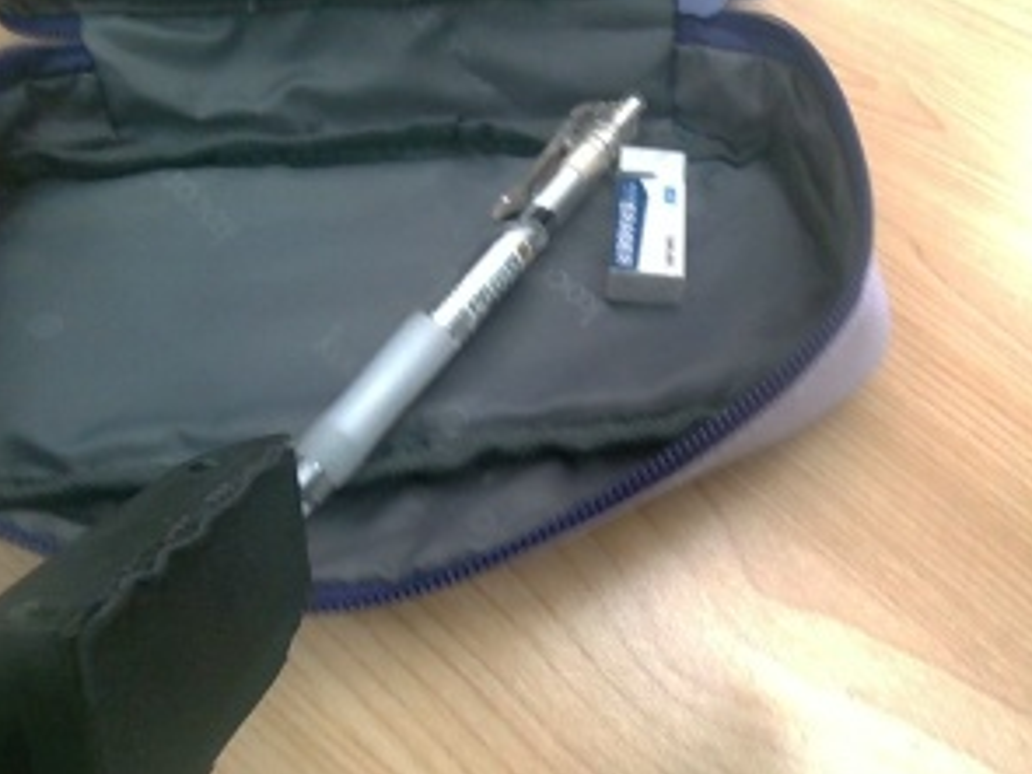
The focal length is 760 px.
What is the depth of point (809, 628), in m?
0.16
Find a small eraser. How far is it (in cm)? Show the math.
Pixel: (645, 274)
Edge pixels: (617, 225), (683, 225)
Span in pixels = 683 - 617 = 66 px
Actual span: about 1.6 cm
Depth = focal length * actual span / span in pixels = 760 * 1.6 / 66 = 18.4 cm
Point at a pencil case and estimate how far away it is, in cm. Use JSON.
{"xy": [183, 194], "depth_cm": 18.9}
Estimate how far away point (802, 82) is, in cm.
19.1
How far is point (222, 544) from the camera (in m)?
0.07
